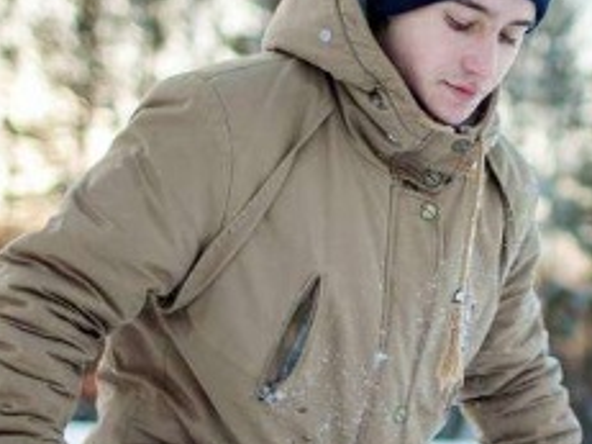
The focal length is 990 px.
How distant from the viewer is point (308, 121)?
75.6 inches

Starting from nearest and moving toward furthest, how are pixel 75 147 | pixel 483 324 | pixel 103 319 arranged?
pixel 103 319, pixel 483 324, pixel 75 147

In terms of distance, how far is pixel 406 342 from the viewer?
1.95 metres

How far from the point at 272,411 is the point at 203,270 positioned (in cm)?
28

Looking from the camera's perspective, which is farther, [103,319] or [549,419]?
[549,419]

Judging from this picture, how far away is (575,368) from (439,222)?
69.7 feet

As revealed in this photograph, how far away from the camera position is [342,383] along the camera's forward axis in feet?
6.15

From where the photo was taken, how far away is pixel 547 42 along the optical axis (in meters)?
17.3

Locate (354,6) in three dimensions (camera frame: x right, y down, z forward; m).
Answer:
(0.11, -0.40, 1.91)

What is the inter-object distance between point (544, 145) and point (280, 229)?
1649cm

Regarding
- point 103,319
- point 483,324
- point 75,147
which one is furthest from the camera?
point 75,147

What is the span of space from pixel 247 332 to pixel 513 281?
0.82 m

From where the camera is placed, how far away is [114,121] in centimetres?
1790

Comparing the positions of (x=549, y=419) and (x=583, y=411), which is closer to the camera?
(x=549, y=419)

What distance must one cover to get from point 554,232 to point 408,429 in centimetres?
1638

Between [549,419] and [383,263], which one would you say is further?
[549,419]

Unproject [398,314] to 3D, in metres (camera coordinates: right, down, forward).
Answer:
(0.20, 0.18, 1.94)

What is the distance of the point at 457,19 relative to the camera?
1.97m

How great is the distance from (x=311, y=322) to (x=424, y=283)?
0.28 metres

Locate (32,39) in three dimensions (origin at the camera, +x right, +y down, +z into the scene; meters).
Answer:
(-4.41, -3.05, 18.53)

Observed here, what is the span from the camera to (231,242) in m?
1.84

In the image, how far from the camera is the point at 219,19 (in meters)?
17.6

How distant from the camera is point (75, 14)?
18249mm
